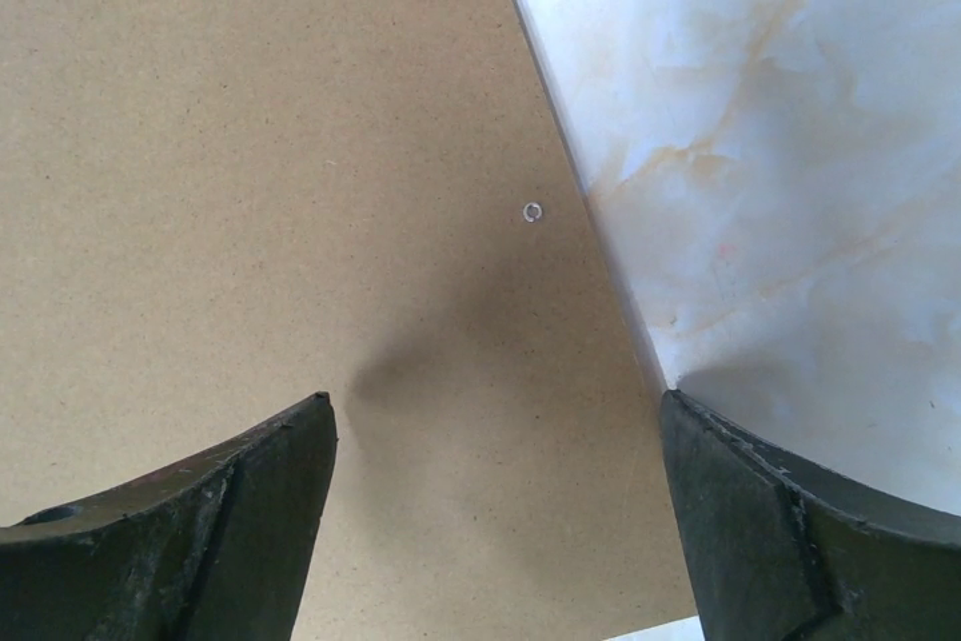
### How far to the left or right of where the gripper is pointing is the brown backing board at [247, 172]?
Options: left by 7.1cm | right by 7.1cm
left by 7.1cm

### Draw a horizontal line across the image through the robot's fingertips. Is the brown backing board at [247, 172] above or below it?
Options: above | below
above

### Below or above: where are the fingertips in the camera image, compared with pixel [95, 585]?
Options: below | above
above

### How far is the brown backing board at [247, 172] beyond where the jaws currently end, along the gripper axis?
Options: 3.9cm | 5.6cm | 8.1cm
5.6cm

